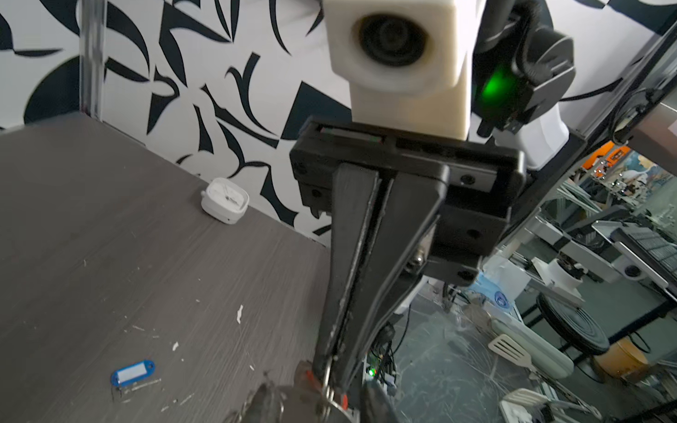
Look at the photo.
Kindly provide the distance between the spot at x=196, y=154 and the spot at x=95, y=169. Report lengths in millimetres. Approximately 232 millimetres.
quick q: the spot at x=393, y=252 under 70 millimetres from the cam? No.
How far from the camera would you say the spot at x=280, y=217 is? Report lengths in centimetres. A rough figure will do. Approximately 83 centimetres.
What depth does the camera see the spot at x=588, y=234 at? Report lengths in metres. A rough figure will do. Approximately 0.71 metres.
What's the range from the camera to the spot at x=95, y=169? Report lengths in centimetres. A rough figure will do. Approximately 60 centimetres.
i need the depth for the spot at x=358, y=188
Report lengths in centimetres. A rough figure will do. Approximately 13 centimetres.
